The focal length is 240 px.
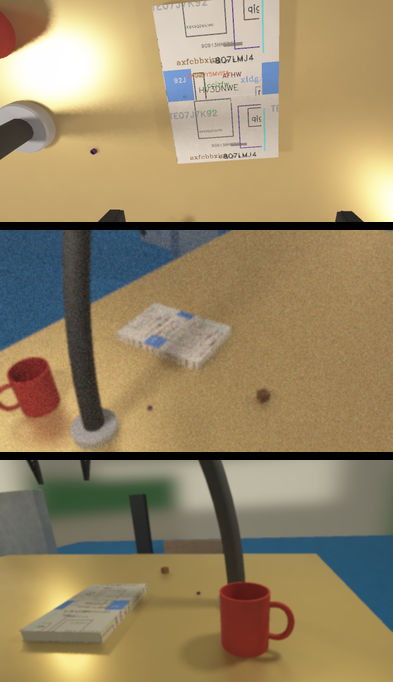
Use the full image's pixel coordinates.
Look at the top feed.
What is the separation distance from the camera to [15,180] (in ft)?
1.599

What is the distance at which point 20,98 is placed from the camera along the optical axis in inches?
16.69

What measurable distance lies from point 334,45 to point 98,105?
1.257 ft

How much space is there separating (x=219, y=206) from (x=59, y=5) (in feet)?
1.405

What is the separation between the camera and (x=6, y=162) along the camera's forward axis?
47.4 cm

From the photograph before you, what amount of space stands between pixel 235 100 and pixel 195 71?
0.075 metres

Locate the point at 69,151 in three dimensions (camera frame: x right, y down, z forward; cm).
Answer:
(-22.6, 7.2, 45.4)

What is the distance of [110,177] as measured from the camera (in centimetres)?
46.8

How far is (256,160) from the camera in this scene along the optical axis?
0.432 metres

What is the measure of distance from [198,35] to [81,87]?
20.9 cm

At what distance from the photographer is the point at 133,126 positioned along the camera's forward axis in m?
0.426

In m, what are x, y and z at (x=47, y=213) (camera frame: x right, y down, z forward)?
(-0.298, 0.205, 0.512)

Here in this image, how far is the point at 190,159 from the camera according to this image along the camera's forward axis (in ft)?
1.361

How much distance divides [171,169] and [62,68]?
245 mm

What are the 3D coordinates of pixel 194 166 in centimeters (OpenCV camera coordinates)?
(-0.2, 10.2, 44.6)

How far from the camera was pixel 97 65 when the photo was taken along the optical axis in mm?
393

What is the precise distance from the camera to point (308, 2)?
0.333m

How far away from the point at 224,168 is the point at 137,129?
0.555 feet
